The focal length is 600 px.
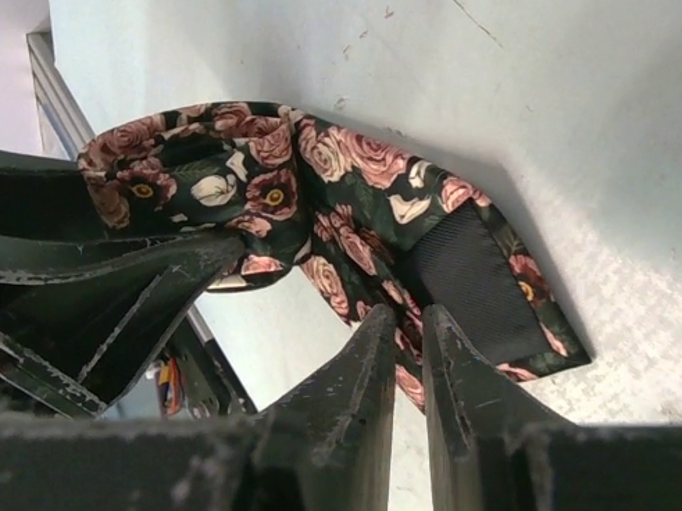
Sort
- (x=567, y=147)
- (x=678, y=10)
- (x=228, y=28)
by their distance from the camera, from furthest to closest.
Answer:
(x=228, y=28) > (x=567, y=147) > (x=678, y=10)

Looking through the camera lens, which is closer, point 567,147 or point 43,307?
point 567,147

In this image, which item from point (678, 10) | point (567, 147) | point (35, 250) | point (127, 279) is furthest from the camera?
point (127, 279)

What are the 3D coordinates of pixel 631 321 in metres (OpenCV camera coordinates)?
(0.075, 0.017, 0.148)

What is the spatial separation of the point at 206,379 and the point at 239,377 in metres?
0.046

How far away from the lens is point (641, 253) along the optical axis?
0.139m

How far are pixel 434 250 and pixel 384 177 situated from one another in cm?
3.1

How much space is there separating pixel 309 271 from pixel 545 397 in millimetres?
186

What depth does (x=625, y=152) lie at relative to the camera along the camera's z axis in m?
0.134

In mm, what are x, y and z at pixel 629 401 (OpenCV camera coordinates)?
(79, 40, 156)

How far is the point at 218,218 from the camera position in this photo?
234mm

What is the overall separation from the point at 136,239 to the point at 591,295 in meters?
0.162

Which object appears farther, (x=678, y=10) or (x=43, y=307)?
(x=43, y=307)

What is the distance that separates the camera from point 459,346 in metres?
0.109

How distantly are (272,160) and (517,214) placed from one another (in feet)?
0.338

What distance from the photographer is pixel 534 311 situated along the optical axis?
16.5 cm

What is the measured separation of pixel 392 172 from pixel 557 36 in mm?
72

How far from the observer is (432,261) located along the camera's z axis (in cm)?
19.4

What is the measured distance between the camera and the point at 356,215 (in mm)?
219

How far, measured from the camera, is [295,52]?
235 millimetres

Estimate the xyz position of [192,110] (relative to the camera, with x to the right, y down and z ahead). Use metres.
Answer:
(-0.057, -0.057, 0.240)

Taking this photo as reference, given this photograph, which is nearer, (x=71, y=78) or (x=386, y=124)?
(x=386, y=124)

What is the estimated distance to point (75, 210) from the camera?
0.799ft
